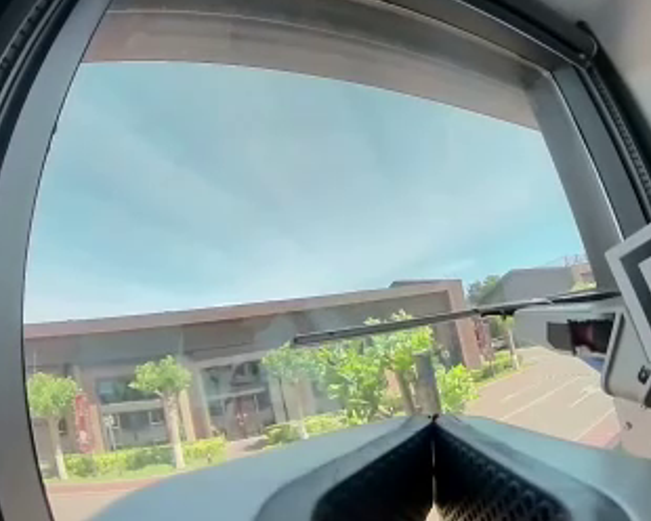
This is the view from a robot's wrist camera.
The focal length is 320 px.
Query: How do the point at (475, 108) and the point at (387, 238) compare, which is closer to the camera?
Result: the point at (387, 238)
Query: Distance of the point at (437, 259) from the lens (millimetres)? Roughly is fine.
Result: 436 mm
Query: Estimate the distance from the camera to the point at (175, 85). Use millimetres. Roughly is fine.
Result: 398 mm
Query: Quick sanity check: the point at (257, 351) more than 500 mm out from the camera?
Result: nope
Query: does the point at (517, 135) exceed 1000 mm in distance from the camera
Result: nope
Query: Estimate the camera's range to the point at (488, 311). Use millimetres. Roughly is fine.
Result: 262 mm
